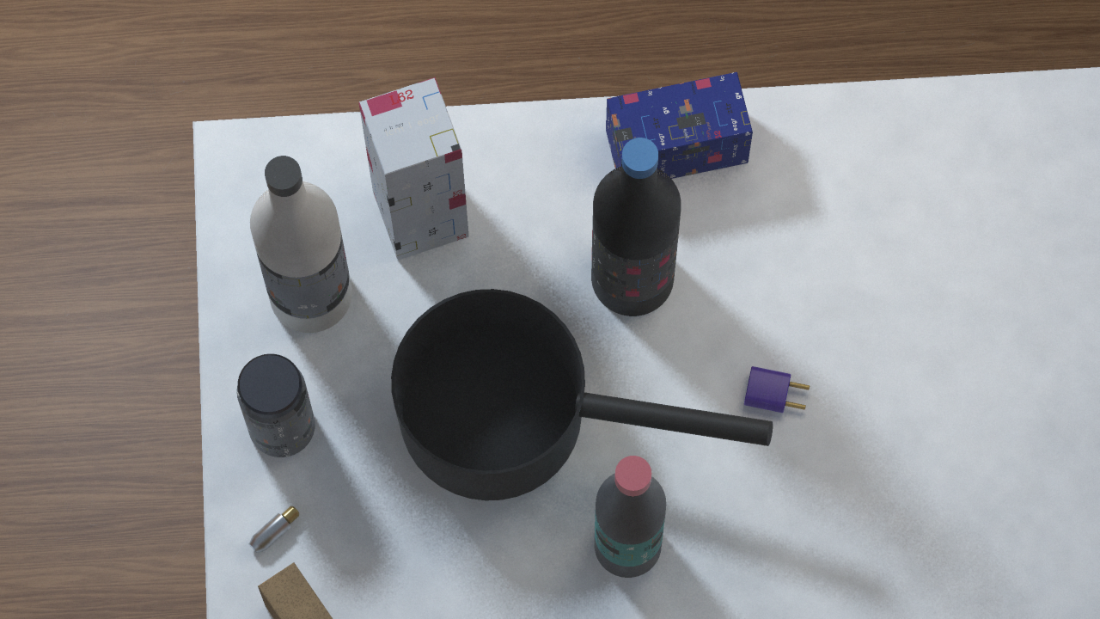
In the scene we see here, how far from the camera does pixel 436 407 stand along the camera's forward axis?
2.813 metres

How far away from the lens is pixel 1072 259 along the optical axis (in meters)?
2.862

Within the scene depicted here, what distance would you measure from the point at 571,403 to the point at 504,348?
0.263 feet

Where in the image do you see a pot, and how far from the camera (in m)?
(513,396), 2.816 m

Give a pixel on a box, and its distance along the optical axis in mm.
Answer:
(415,168), 2670 mm

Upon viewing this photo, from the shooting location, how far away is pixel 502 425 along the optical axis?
2.808 metres

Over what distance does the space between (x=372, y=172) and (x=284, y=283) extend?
5.87 inches

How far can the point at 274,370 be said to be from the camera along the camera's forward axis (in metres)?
2.693

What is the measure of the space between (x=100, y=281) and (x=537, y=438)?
3.876 ft

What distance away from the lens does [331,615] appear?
2.755 meters

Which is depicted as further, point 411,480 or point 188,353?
point 188,353

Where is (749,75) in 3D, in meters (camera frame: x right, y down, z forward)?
(0.252, -0.295, 3.928)

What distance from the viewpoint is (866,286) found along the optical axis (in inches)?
112.35

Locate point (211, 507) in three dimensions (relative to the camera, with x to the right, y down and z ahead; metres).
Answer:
(-0.302, 0.177, 2.788)

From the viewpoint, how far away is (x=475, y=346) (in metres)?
2.832

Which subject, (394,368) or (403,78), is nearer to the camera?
(394,368)

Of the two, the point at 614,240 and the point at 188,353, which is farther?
the point at 188,353

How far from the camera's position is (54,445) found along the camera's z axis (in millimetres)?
3773

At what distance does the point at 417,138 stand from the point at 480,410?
0.921 ft
